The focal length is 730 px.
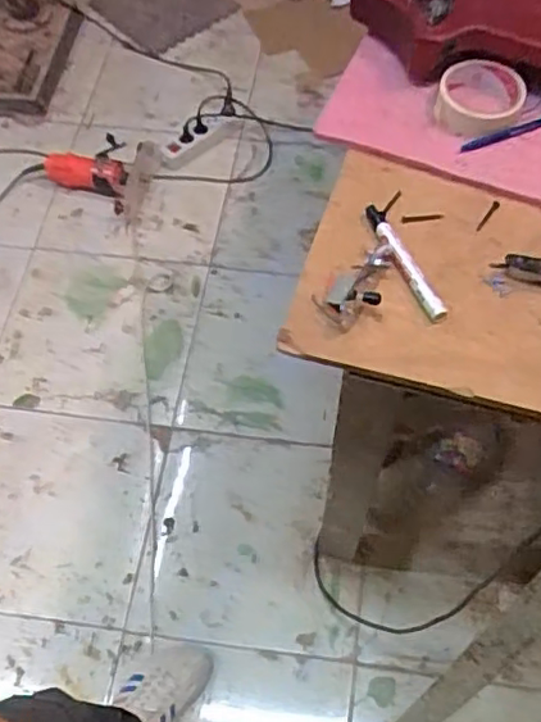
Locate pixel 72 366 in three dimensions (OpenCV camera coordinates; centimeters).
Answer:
(-39.9, 1.4, 149.3)

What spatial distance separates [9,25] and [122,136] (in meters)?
0.417

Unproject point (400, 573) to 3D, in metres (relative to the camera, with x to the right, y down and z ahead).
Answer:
(0.228, 0.373, 1.235)

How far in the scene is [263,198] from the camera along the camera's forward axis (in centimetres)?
172.8

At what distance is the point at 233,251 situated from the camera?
5.352 feet

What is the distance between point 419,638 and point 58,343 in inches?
36.10

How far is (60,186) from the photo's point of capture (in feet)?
5.624

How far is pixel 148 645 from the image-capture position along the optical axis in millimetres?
1194

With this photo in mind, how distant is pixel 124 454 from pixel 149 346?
9.56 inches

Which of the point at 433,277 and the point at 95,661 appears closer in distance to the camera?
the point at 433,277

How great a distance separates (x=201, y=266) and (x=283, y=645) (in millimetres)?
829

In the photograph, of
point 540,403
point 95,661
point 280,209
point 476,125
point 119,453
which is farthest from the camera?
point 280,209

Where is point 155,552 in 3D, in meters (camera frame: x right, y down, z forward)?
(-0.206, 0.343, 1.282)

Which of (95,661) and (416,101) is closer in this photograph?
(416,101)

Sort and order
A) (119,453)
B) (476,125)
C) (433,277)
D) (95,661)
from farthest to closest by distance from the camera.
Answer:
(119,453), (95,661), (476,125), (433,277)

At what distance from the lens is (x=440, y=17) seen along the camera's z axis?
0.839 metres

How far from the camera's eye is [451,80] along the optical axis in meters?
0.809

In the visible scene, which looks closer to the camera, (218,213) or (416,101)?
(416,101)

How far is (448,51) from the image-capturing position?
2.605 ft

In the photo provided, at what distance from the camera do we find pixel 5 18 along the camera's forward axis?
1.909m

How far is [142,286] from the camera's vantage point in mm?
1590

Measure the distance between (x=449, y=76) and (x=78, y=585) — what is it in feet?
3.207

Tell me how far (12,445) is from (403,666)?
83.2 centimetres
